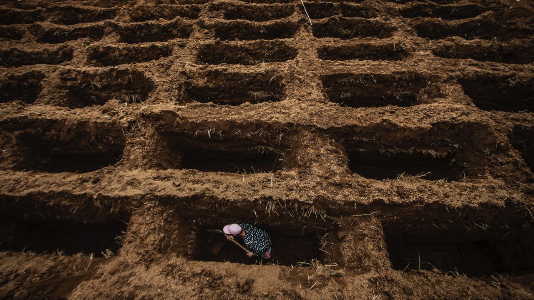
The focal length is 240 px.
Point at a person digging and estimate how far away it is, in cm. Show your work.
Position in the image: (251, 239)
Endpoints: (227, 225), (272, 259)
Span in pixels = √((272 − 227)² + (259 − 225)²) = 56 px
True span ≈ 89.7 cm
Depth = focal length × true span / span in pixels = 240 × 89.7 / 56 = 384.4 cm
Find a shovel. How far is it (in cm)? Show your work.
Position in the image: (230, 240)
Endpoints: (207, 229), (251, 252)
Span in pixels = √((251 − 207)² + (252 − 229)²) = 50 px
True span ≈ 81.3 cm
Depth = focal length × true span / span in pixels = 240 × 81.3 / 50 = 390.2 cm
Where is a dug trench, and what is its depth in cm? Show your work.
Position in the image: (220, 155)
Endpoints: (154, 149), (293, 160)
Span in pixels = √((293 − 154)² + (160 − 149)²) = 139 px
True span ≈ 231.0 cm
Depth = focal length × true span / span in pixels = 240 × 231.0 / 139 = 398.8 cm
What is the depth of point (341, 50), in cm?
432.4
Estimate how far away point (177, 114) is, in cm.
360.0
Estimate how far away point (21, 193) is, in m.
3.253
